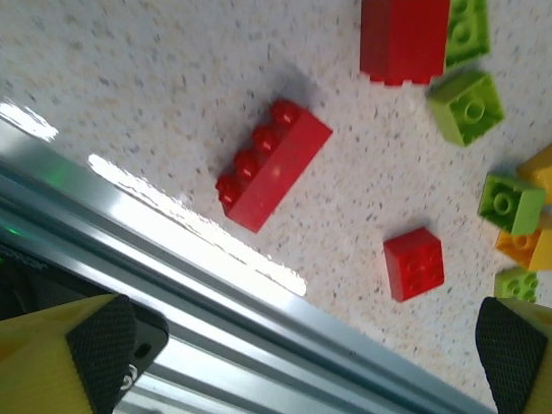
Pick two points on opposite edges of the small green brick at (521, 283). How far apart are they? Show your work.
True size ≈ 3.3 cm
Edge pixels: (495, 280), (536, 286)
Size in pixels = sqrt((536 - 495)^2 + (286 - 280)^2) = 41 px
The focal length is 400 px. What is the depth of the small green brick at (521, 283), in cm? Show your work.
Distance from the camera = focal length * true size / size in pixels = 400 * 3.3 / 41 = 32.2 cm
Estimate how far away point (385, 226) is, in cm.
25.7
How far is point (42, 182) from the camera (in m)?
0.191
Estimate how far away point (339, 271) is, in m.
0.258
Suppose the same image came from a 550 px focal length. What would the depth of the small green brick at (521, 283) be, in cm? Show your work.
Distance from the camera = focal length * true size / size in pixels = 550 * 3.3 / 41 = 44.3 cm
